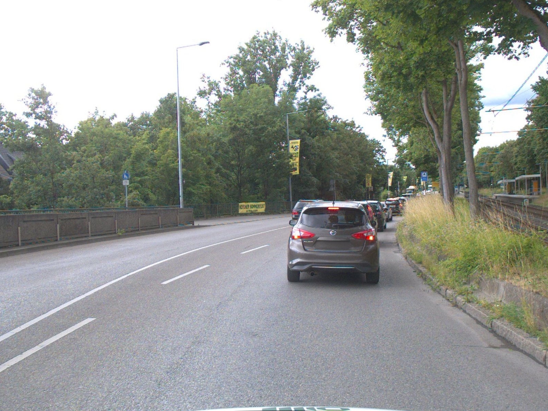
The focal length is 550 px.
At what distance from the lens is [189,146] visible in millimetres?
51161

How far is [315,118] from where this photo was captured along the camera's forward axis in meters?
77.1

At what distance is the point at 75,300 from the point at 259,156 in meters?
51.0

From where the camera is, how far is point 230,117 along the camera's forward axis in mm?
65898

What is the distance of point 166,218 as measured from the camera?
2751cm

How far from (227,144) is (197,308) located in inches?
1832

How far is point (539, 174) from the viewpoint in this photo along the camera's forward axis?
76.0m

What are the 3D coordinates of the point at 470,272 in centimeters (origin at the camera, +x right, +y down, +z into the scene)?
(330, 106, 928)

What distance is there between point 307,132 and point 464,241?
58.1 metres

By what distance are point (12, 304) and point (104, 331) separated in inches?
97.0

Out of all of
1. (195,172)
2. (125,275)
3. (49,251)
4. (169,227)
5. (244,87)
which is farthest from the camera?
(244,87)

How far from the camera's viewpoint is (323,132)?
7922cm

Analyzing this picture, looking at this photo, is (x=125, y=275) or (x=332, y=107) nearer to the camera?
(x=125, y=275)

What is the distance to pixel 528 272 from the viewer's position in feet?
27.3

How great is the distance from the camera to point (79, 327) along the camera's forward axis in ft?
22.4

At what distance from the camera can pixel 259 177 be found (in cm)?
5714

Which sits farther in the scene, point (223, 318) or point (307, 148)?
point (307, 148)

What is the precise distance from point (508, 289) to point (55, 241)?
1489 cm

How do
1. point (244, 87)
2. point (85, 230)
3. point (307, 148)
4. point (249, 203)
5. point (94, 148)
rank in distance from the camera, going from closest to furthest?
point (85, 230), point (94, 148), point (249, 203), point (307, 148), point (244, 87)

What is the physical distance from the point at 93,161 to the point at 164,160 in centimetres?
751

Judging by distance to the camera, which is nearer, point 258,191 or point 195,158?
point 195,158

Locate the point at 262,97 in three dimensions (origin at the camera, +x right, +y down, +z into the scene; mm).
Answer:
(-1248, -11683, 62874)

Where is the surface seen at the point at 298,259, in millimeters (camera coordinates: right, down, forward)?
(442, 940, 10171)
